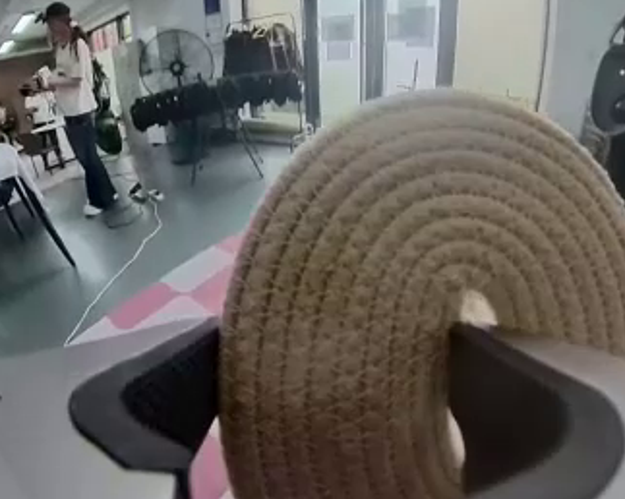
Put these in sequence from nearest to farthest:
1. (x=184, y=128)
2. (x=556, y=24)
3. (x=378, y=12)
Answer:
(x=556, y=24), (x=378, y=12), (x=184, y=128)

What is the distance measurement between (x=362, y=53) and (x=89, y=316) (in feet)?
10.74

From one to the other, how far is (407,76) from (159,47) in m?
3.25

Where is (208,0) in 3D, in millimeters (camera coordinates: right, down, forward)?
(-1447, -3100, 2821)

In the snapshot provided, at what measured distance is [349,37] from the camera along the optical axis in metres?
2.63

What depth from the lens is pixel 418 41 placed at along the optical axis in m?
2.32

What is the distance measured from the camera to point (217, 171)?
283.6 cm

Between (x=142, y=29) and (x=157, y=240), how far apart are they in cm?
420.5

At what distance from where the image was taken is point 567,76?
1706 mm

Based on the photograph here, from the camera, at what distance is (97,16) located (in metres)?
4.01

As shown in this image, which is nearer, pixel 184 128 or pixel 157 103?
pixel 157 103

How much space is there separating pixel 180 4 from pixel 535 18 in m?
4.40

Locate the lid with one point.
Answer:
[422, 254]

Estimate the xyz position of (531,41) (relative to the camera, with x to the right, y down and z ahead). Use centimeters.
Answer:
(202.3, -182.4, 180.8)

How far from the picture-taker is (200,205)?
7.419ft

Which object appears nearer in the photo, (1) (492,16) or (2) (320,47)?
(1) (492,16)

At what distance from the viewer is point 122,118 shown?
4.26m

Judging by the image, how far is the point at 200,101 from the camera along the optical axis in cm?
211.2
